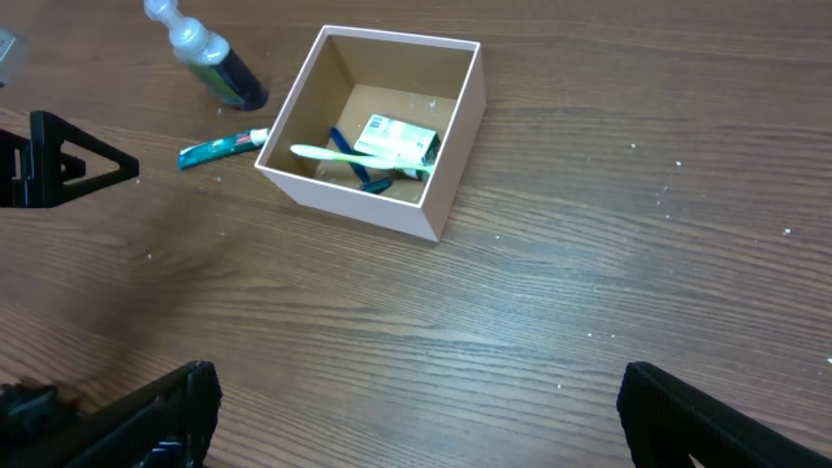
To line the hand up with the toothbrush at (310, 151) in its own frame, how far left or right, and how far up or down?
4.6 inches to the left / 1.7 inches down
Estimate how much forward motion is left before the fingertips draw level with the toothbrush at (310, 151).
15.5 inches
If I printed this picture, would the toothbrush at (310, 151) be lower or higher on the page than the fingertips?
higher
